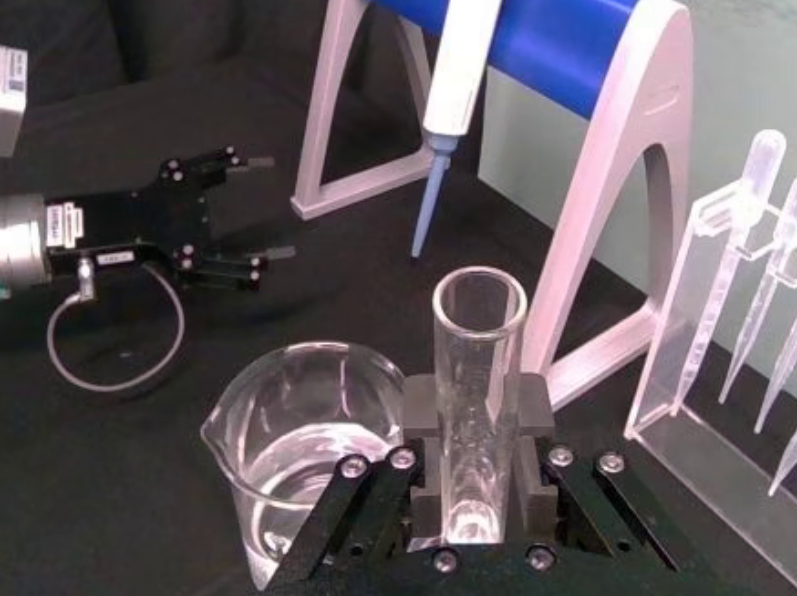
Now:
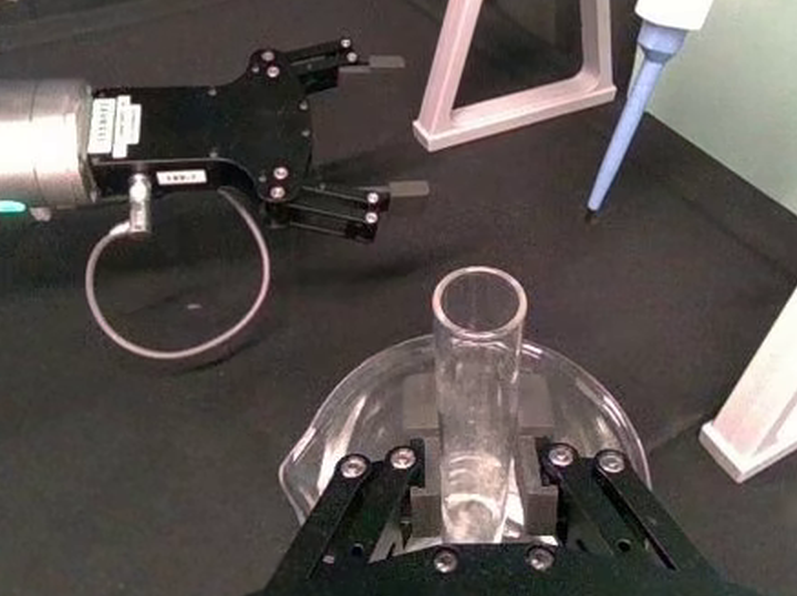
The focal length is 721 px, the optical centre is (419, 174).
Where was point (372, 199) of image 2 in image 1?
[255, 262]
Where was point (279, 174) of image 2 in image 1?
[187, 250]
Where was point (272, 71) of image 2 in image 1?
[177, 176]
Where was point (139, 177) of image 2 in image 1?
[85, 261]
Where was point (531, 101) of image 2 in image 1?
[383, 173]
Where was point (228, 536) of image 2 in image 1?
[165, 509]
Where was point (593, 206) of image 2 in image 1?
[415, 255]
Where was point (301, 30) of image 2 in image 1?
[196, 123]
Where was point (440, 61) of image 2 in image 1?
[307, 151]
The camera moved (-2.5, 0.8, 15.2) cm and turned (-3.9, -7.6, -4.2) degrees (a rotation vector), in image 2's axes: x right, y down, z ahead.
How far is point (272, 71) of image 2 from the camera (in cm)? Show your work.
In image 1: (177, 176)
Lens distortion: small
Corrected for the turn = (177, 176) rotated by (3.9, 7.6, 4.2) degrees = (281, 114)
Shift in y = 114 - 71 = 43 px
Pixels from centre = 114 - 174 = -60 px
Depth = (focal length * move down - pixels from centre * move ahead) / shift = (721 * 0.8 - (-60) * 15.2) / 43 = (576.8 - (-912)) / 43 = 1488.8 / 43 = 34.6 cm
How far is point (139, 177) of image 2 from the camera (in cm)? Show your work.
In image 1: (85, 261)
Lens distortion: small
Corrected for the turn = (85, 261) rotated by (3.9, 7.6, 4.2) degrees = (193, 188)
Shift in x = 193 - 139 = 54 px
Pixels from centre = 193 - 419 = -226 px
Depth = (focal length * move right - pixels from centre * move ahead) / shift = (721 * (-2.5) - (-226) * 15.2) / 54 = (-1802.5 - (-3435.2)) / 54 = 1632.7 / 54 = 30.2 cm
